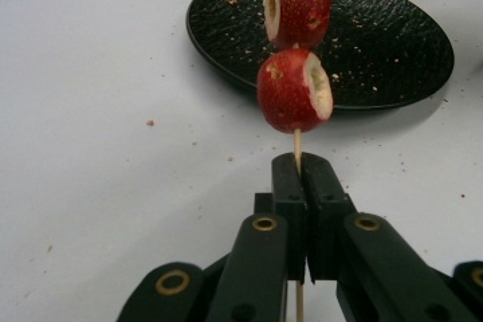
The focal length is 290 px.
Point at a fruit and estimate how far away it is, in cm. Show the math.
Position in the image: (293, 83)
Endpoints: (279, 53), (308, 129)
Size in pixels = √((308 - 279)² + (129 - 53)²) = 81 px
True size ≈ 2.7 cm
Depth = focal length · true size / size in pixels = 290 · 2.7 / 81 = 9.7 cm
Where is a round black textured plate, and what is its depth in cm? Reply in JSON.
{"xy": [384, 51], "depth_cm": 23.4}
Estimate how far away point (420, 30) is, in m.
0.25
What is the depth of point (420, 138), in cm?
19.1
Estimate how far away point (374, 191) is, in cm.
16.2
